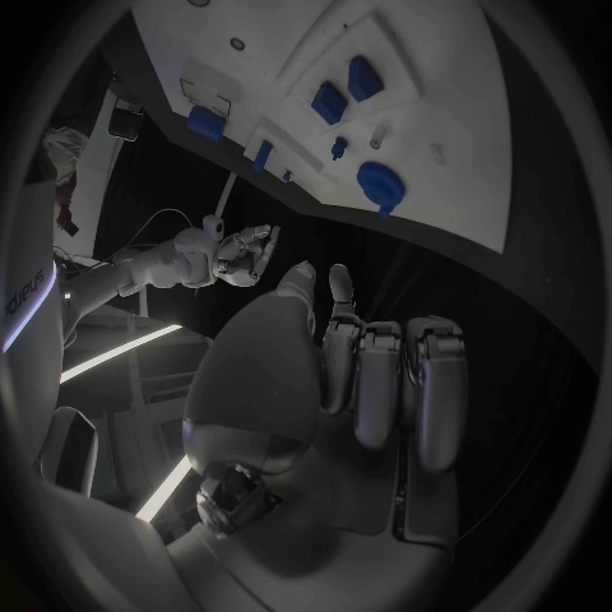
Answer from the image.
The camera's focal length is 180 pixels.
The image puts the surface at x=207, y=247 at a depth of 31.5 centimeters.
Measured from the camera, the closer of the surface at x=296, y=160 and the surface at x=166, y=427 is the surface at x=296, y=160.
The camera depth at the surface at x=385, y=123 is 10.1 centimeters.
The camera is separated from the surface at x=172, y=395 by 202.4 centimeters.
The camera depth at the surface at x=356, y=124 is 12.1 centimeters.
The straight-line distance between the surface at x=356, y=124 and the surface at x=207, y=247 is 32.3 centimeters.
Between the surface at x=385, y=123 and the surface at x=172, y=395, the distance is 311.5 centimeters.
